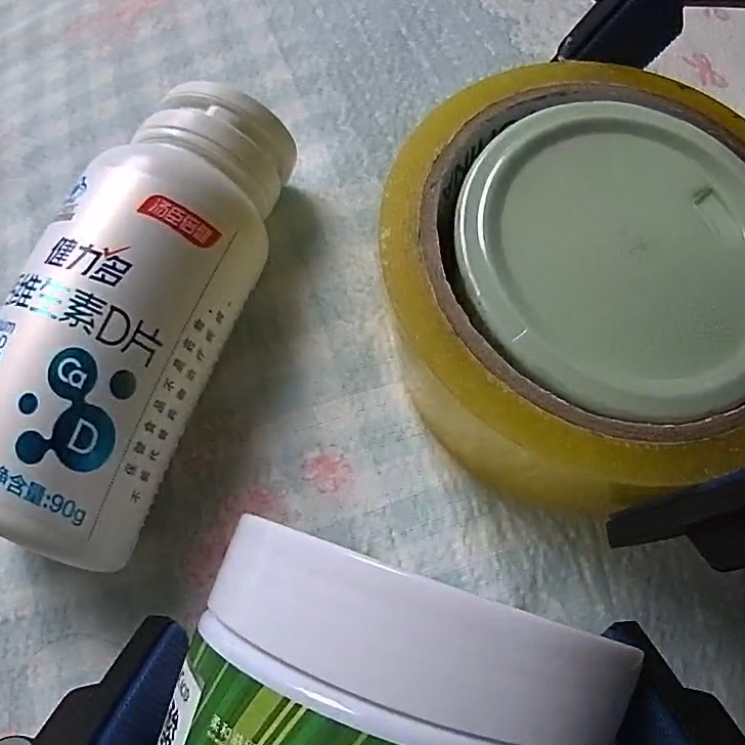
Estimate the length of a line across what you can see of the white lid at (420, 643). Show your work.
True span ≈ 1.5 cm
Opposite edges: (397, 711), (441, 584)
Span in the image = √((441 − 397)² + (711 − 584)²) = 134 px
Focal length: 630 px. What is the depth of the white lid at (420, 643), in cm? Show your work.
Depth = focal length × true span / span in the image = 630 × 1.5 / 134 = 7.1 cm
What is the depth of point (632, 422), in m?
0.10
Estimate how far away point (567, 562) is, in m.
0.13
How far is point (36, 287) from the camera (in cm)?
10.4
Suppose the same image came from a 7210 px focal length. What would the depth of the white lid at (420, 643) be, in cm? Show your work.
Depth = focal length × true span / span in the image = 7210 × 1.5 / 134 = 80.7 cm
